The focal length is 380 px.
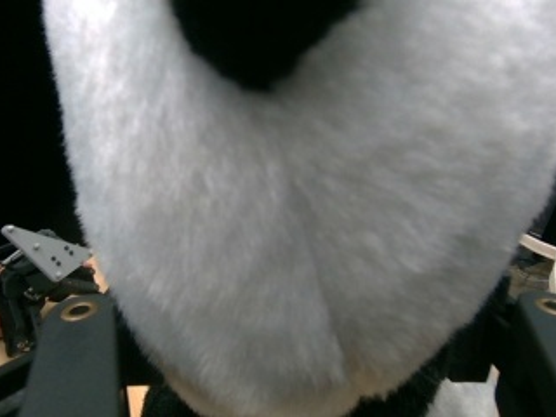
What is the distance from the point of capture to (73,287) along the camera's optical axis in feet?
1.399

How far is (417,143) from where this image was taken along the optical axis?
46mm

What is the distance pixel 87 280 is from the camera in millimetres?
444

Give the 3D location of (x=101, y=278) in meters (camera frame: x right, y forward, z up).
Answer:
(-0.234, 0.488, -0.093)

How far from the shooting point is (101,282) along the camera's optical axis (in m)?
0.487

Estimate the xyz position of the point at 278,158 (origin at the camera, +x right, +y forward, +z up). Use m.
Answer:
(0.000, 0.046, 0.006)

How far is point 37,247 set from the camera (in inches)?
13.96

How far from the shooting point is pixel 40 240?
362 millimetres

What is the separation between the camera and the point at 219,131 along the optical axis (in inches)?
1.75

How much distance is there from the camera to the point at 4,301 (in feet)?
1.191

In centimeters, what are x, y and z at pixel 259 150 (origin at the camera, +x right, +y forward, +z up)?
(-0.2, 4.5, 0.7)

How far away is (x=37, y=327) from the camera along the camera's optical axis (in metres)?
0.370
